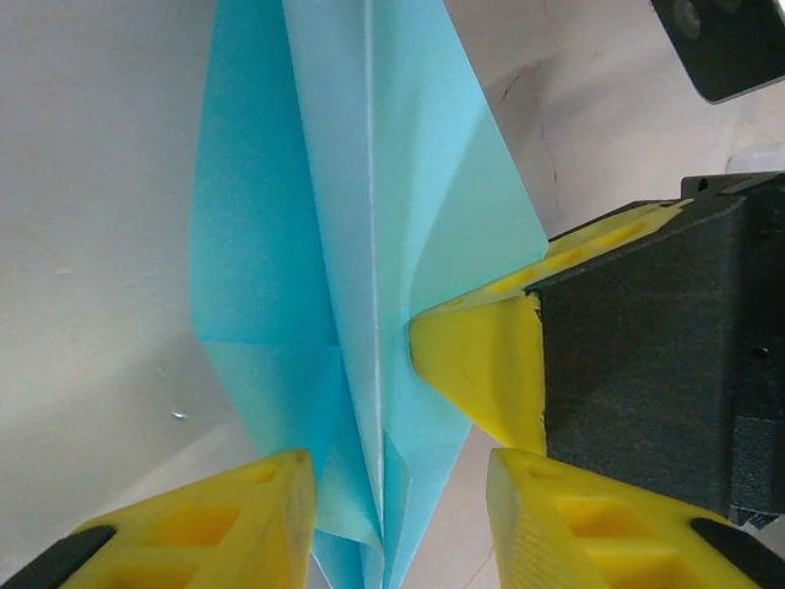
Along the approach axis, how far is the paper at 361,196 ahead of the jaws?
0.029 m in the pointing direction.
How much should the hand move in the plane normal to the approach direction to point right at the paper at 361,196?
Shift 0.008 m left and 0.047 m up.
